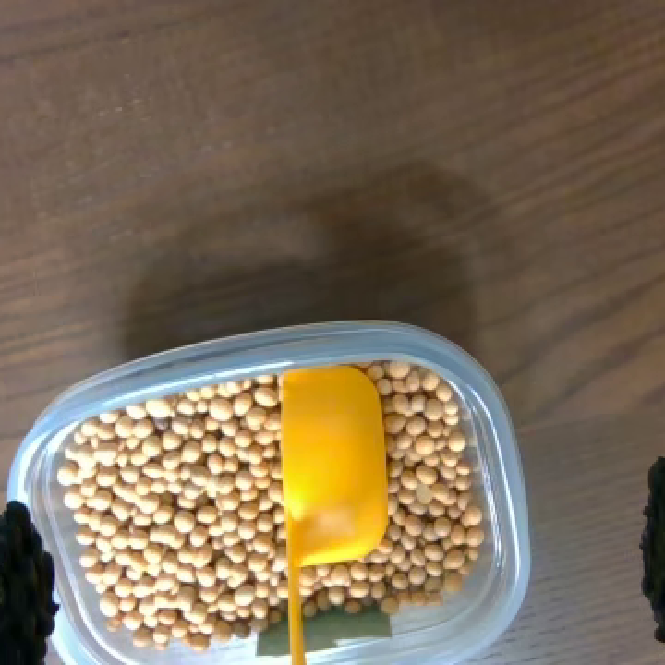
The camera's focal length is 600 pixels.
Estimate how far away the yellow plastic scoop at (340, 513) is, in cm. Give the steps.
Physical span: about 3.1 cm
Opposite edges: (288, 516), (387, 512)
Span in pixels = sqrt((387 - 288)^2 + (516 - 512)^2) = 99 px
Distance = focal length * physical span / span in pixels = 600 * 3.1 / 99 = 18.8 cm
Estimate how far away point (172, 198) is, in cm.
24.3
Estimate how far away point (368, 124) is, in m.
0.237
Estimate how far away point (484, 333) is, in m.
0.251
